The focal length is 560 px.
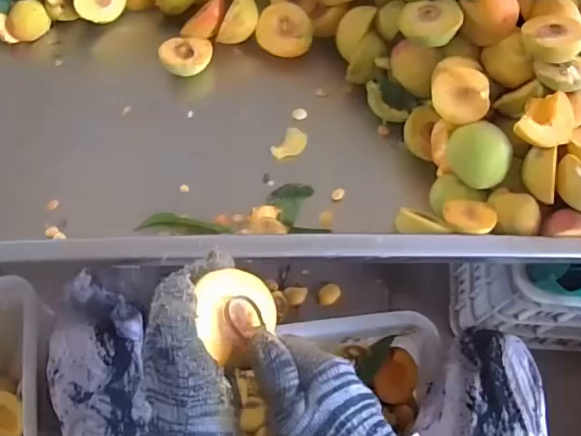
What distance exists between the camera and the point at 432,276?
3.070 feet

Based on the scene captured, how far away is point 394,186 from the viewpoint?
0.568m

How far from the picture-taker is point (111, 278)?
618mm

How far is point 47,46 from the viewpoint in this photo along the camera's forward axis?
0.647 m

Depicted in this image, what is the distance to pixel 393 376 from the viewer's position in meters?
0.648

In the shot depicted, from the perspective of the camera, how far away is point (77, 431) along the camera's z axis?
449 mm

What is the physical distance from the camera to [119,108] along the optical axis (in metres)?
0.592
